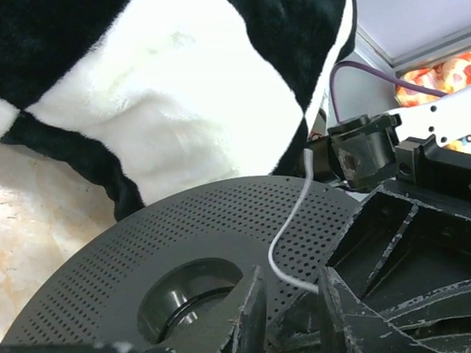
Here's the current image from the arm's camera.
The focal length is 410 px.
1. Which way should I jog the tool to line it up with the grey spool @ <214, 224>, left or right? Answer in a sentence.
For alignment with the grey spool @ <214, 224>, the direction of travel is left.
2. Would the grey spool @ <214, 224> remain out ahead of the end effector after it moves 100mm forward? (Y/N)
N
